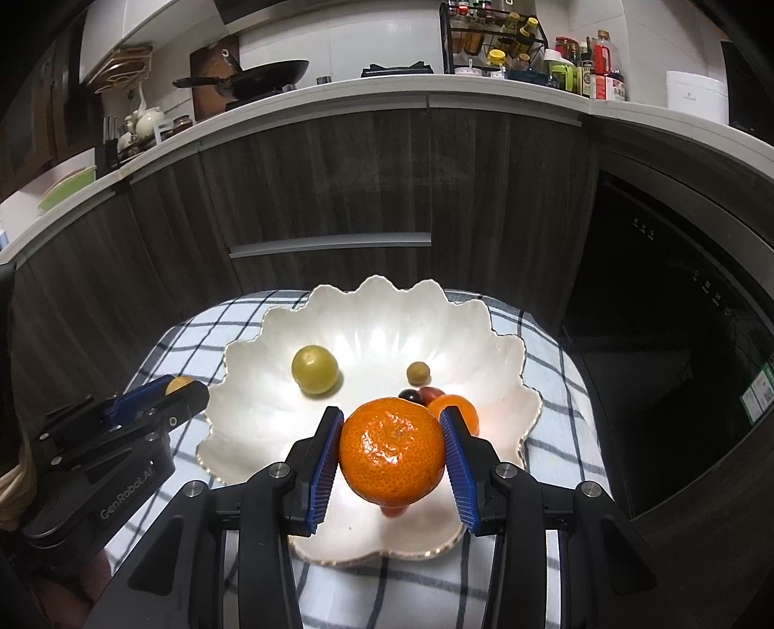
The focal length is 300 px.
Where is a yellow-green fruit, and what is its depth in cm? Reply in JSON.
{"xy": [315, 368], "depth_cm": 27.4}
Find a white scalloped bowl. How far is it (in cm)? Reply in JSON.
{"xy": [252, 415], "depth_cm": 25.8}
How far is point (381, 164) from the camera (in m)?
0.589
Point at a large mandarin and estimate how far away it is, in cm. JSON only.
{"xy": [392, 455], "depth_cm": 9.2}
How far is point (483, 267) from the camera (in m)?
0.743
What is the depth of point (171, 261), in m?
0.789
